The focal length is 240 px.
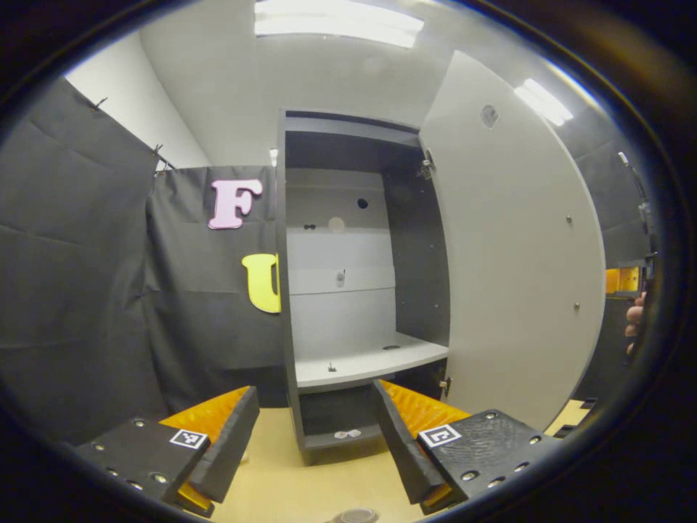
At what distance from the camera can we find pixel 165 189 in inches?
38.91

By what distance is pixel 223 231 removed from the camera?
107.0 centimetres

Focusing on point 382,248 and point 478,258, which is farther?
point 382,248

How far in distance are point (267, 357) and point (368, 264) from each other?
70.2cm

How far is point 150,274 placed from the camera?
0.85 metres

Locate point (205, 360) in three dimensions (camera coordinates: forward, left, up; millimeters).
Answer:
(861, 660, -549)

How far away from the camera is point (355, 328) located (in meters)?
0.73

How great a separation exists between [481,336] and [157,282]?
51.44 inches

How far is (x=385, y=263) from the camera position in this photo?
815 millimetres

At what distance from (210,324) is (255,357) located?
27.9cm

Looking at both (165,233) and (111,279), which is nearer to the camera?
(111,279)

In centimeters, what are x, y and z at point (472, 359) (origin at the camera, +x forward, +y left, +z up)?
(43.2, -29.4, -24.4)

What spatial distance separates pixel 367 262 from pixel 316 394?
548 mm

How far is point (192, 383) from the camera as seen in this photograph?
2.625ft

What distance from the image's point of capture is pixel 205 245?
1.01m

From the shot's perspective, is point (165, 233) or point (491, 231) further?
point (165, 233)

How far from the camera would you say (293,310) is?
2.211 ft
